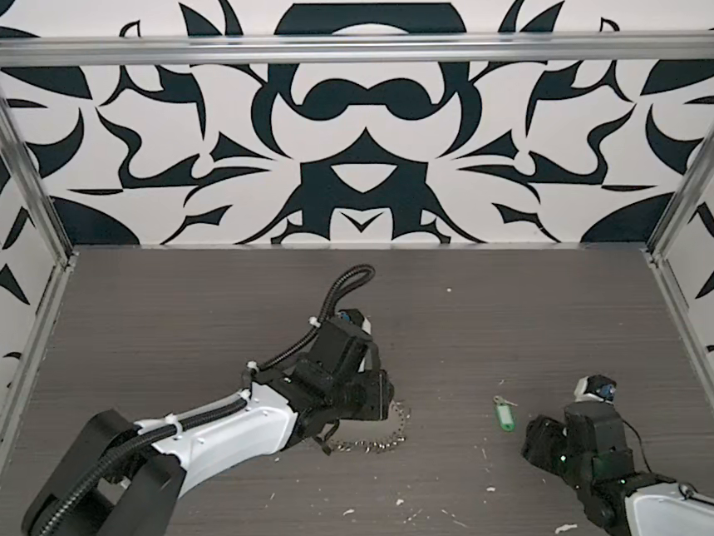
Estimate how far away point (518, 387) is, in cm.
104.8
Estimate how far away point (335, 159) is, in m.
1.144
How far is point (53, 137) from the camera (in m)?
1.084
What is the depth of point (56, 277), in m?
1.263
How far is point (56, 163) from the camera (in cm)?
113.5
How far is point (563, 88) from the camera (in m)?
1.040
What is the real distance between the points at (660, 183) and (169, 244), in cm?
96.2
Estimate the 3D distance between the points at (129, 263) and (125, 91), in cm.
35.9
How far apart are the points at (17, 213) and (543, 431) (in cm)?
96.6
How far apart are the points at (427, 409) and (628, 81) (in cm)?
62.7
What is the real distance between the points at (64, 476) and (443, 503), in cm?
57.7
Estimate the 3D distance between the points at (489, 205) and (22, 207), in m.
0.877
